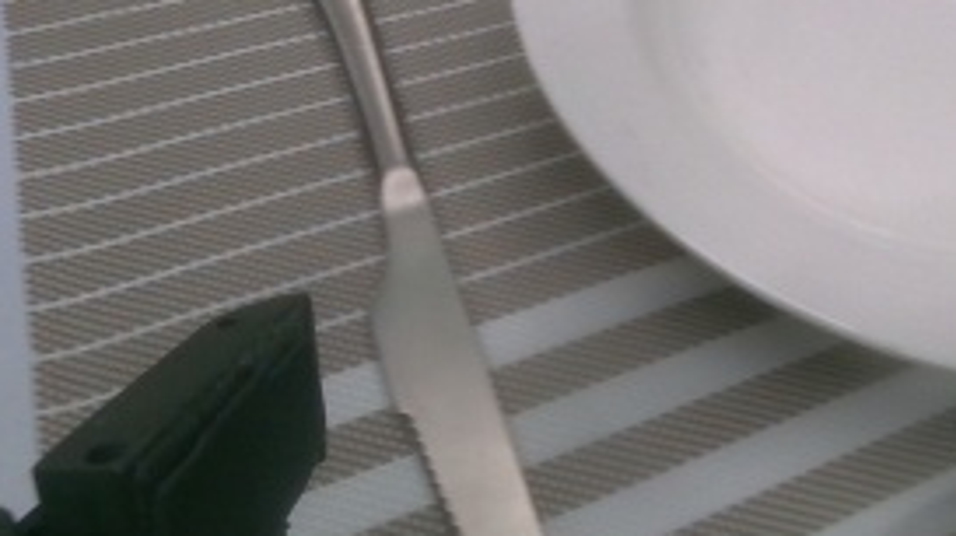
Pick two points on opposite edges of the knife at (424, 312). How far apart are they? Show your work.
True size ≈ 1.9 cm
Edges: (376, 329), (459, 301)
Size in the image = √((459 - 376)² + (329 - 301)²) = 88 px
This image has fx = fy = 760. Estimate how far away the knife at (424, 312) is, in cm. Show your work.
Depth = focal length · true size / size in the image = 760 · 1.9 / 88 = 16.4 cm
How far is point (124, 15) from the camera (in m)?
0.21
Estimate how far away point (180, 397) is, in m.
0.07
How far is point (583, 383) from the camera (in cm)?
16.3
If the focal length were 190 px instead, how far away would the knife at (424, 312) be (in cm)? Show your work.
Depth = focal length · true size / size in the image = 190 · 1.9 / 88 = 4.1 cm
